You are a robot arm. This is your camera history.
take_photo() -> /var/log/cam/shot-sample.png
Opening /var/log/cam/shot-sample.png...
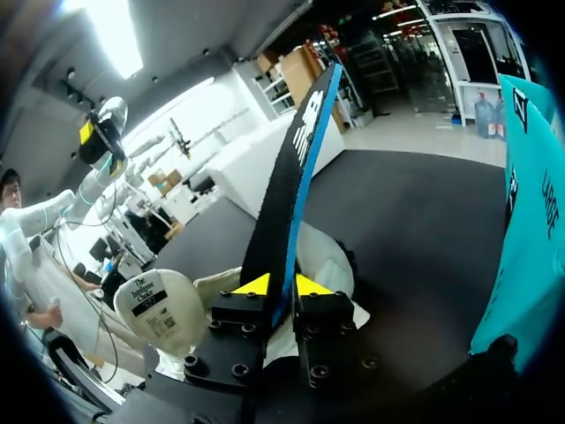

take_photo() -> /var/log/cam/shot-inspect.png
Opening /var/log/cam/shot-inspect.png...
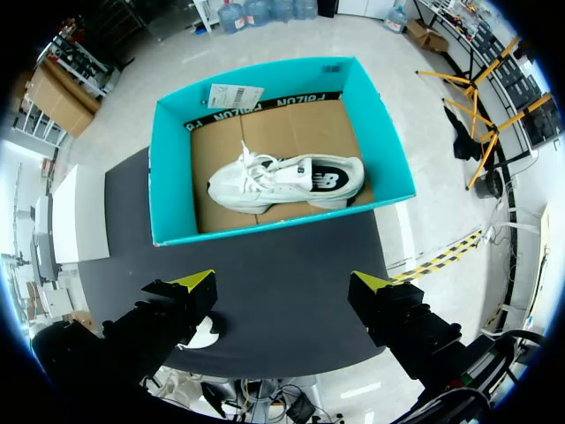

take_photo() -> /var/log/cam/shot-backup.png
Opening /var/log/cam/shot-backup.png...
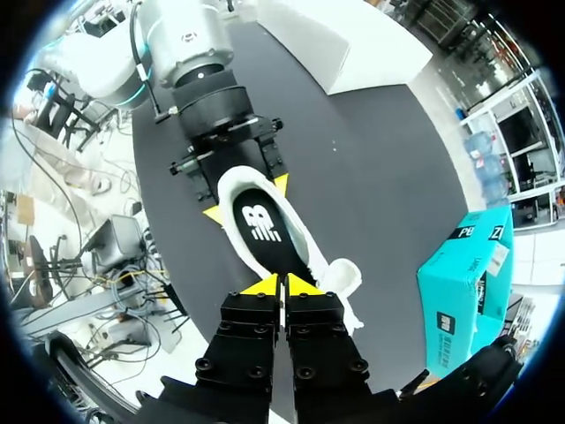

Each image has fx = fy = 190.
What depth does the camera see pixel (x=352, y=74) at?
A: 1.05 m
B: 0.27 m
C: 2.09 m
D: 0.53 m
B
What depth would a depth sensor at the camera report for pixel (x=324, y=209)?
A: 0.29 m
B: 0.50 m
A
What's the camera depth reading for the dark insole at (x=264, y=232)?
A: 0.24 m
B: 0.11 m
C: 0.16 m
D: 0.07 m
A
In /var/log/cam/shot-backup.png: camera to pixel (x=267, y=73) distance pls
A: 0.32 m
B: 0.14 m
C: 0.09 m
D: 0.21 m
A
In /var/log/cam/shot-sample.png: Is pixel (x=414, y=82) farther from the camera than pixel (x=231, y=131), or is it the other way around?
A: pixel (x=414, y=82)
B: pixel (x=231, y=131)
B
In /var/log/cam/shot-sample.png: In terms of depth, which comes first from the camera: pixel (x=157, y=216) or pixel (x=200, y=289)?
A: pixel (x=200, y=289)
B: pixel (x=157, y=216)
A
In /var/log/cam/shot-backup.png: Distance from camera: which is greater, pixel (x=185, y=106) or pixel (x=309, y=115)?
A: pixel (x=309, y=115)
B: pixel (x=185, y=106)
A
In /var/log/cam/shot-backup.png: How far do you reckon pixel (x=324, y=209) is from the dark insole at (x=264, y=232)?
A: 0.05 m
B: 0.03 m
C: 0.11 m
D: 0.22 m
C
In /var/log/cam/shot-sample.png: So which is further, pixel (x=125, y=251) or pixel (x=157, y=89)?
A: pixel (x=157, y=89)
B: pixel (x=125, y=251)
A
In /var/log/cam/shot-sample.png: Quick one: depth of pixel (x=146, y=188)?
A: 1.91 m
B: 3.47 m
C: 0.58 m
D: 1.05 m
B
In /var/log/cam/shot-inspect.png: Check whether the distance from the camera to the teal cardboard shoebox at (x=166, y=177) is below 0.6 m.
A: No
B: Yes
B
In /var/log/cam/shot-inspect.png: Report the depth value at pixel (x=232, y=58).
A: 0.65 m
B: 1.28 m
B
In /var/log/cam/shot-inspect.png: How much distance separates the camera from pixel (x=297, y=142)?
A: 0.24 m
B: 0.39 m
B
